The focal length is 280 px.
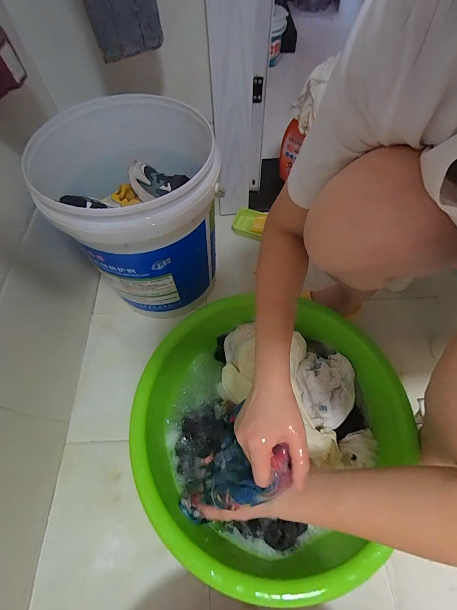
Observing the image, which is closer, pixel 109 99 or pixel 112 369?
pixel 109 99

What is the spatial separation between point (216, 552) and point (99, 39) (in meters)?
0.758

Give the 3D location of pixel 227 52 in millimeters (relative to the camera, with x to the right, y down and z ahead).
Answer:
(-2, -491, 548)

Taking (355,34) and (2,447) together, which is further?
(2,447)

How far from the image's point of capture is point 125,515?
520 mm

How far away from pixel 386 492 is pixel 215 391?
0.342 meters

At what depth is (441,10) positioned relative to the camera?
0.156 m

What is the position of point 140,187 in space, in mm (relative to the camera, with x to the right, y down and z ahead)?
(-168, -224, 539)

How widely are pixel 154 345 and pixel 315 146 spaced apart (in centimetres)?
54.4

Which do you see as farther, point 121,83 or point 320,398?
point 121,83

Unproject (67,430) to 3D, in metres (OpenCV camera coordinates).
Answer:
(-0.337, 0.262, 0.589)

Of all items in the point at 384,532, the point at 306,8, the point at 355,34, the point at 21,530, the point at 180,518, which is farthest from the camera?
the point at 306,8

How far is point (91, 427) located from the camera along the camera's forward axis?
0.579 m

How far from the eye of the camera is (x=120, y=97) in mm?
504

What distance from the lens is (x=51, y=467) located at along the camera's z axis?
0.579 meters

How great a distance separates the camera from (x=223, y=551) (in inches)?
16.55

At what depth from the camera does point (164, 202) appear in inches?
15.56

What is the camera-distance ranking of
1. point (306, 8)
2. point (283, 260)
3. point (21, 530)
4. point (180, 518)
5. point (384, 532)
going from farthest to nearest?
point (306, 8)
point (21, 530)
point (180, 518)
point (283, 260)
point (384, 532)

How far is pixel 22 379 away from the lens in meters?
0.567

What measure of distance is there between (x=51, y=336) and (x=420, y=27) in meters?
0.711

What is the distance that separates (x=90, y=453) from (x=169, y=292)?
1.172ft

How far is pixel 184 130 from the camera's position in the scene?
0.534 metres

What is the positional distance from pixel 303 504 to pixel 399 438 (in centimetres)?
21.7
